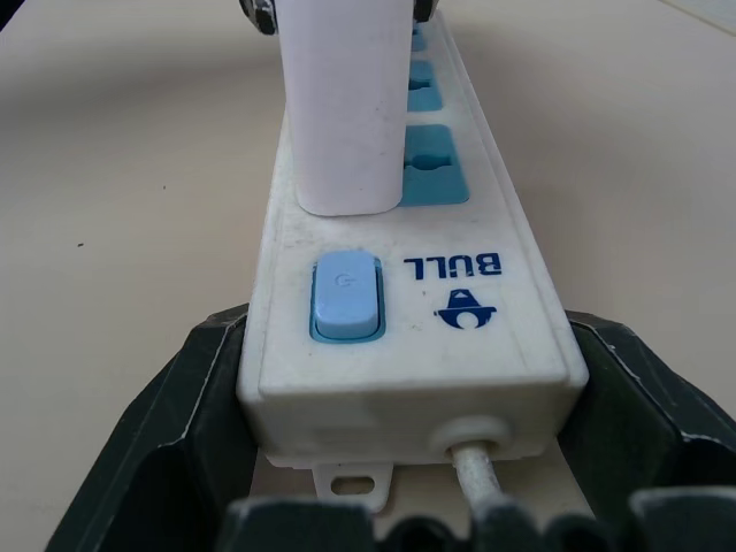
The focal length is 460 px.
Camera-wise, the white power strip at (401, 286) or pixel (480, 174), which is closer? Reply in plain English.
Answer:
Between pixel (480, 174) and the white power strip at (401, 286), the nearer to the camera turns out to be the white power strip at (401, 286).
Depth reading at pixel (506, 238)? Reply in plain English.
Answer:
From the viewpoint of this photo, pixel (506, 238) is 87 millimetres away.
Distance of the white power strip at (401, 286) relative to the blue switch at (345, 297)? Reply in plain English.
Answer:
The Euclidean distance from the blue switch at (345, 297) to the white power strip at (401, 286) measures 11 millimetres.
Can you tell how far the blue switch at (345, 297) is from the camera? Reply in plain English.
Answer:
From where the picture was taken, the blue switch at (345, 297) is about 76 millimetres away.
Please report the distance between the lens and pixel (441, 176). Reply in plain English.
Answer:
Along the camera's viewing axis, pixel (441, 176) is 100 millimetres out.
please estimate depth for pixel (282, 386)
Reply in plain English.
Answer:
From the look of it, pixel (282, 386) is 67 millimetres from the camera.
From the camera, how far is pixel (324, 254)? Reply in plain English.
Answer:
The distance from the camera to pixel (324, 254) comes out to 82 millimetres.
